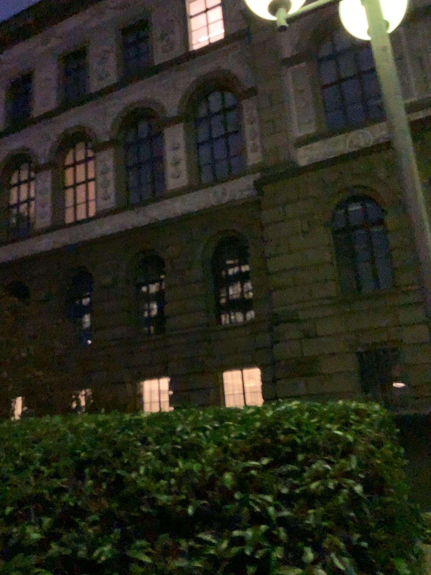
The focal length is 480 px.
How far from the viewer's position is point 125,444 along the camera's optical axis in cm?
217

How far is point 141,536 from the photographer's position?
1.65 meters

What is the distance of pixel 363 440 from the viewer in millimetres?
1980

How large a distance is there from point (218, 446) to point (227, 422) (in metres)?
0.27

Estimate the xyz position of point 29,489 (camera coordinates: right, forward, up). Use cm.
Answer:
(-74, 193, -83)

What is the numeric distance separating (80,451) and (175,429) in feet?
1.43

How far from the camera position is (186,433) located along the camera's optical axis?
2211mm

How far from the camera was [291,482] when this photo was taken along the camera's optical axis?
1.70 metres

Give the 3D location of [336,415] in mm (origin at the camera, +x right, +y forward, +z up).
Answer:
(581, 2291, -637)

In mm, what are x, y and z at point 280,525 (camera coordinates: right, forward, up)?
(211, 1537, -778)

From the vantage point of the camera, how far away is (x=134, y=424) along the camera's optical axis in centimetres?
245

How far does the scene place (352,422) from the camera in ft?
7.15

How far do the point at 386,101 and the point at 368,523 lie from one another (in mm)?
2295

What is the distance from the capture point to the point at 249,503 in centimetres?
156

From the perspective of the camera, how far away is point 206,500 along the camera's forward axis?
174 cm
